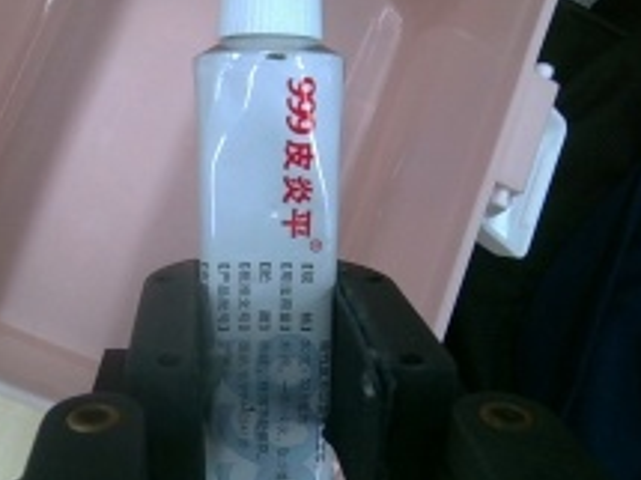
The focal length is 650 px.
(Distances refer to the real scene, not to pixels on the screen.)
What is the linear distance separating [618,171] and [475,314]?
109 millimetres

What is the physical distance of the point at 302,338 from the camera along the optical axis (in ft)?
0.322

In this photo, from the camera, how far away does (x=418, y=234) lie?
208 mm

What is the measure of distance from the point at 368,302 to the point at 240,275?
1.9 centimetres

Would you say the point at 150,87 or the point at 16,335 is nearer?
the point at 16,335

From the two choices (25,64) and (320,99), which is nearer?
(320,99)

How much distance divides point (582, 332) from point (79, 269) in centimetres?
25.9

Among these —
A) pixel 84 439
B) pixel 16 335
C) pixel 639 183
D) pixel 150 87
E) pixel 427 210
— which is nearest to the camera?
pixel 84 439

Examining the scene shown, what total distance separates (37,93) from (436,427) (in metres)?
0.237

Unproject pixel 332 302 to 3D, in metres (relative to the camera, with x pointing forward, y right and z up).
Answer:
(0.099, 0.001, -0.010)

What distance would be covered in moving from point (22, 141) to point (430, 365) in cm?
22.7

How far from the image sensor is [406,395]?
78 millimetres

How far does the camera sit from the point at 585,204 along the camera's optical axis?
0.386 meters

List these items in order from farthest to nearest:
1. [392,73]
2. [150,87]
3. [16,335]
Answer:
1. [392,73]
2. [150,87]
3. [16,335]

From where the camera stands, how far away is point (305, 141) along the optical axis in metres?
0.095

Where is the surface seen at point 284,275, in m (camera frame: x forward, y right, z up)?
(0.097, -0.006, -0.005)

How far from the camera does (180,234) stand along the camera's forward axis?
270 millimetres

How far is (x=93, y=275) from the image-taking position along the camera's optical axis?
0.256 metres

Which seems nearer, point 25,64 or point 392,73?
point 25,64

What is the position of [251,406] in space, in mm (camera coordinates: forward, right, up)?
(98, -11, -26)

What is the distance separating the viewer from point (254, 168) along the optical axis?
0.095 metres

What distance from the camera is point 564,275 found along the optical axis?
0.376 meters
